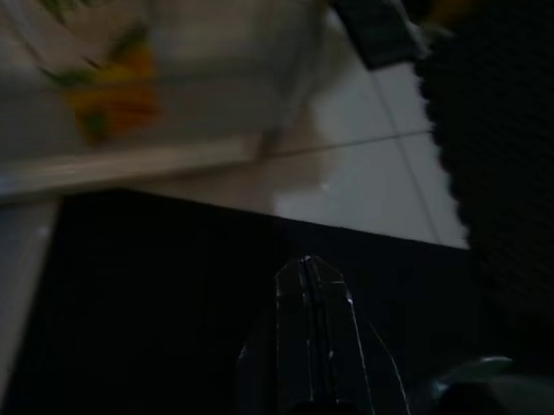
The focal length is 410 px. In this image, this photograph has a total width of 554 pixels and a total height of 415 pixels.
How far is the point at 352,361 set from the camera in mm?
71

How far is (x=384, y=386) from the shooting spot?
0.068 metres

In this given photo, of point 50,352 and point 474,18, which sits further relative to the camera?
point 474,18

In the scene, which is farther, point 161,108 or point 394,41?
point 394,41

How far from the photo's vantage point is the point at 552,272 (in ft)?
2.182

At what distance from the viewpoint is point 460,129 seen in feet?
2.652

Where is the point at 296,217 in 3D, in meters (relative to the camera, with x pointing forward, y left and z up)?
(0.731, -0.034, -0.018)

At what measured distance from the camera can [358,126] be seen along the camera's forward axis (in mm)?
829

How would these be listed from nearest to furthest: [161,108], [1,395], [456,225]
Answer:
[161,108], [1,395], [456,225]

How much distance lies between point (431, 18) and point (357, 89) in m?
0.239

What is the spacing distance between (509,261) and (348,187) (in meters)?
0.308

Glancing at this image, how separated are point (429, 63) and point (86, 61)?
30.64 inches

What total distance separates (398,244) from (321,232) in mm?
145

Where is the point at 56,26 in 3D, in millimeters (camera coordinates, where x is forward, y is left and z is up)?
(235, 126, 103)

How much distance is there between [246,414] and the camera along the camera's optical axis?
6.7cm

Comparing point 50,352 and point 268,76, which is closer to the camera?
point 268,76

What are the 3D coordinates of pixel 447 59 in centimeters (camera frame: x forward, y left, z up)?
(84.7, -34.5, 30.0)

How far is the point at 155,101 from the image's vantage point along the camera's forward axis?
34.9 centimetres

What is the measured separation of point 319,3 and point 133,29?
169 mm

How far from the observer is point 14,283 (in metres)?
0.605

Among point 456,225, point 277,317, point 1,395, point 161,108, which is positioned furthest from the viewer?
point 456,225

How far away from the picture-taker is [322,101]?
0.834 metres

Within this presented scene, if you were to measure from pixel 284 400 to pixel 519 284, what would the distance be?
76.2 cm
